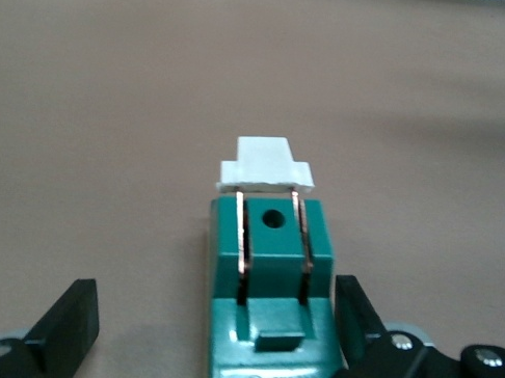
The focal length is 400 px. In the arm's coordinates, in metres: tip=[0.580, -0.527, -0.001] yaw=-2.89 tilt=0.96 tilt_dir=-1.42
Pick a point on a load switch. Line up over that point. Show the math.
Load switch: pixel (271, 265)
Where the gripper would land: (218, 285)
Offset right in the picture ≈ 0.016 m
Offset up in the picture ≈ -0.010 m (as if seen from straight overhead; perspective puts the point's pixel above the landing spot)
Picture right, in the arm's axes = (cos(yaw), sin(yaw)) = (cos(-2.89), sin(-2.89)) = (-0.969, -0.249)
Picture up, in the arm's axes = (-sin(yaw), cos(yaw)) = (0.249, -0.969)
Move = offset right × picture right + offset up × picture up = 0.016 × (-0.969, -0.249) + (-0.010) × (0.249, -0.969) = (-0.018, 0.006) m
New position = tip + move = (0.580, -0.527) + (-0.018, 0.006) = (0.562, -0.521) m
Distance to move = √((-0.018)² + 0.006²) = 0.019 m
Lined up before moving (within 0.02 m)? 0.019 < 0.02, so yes
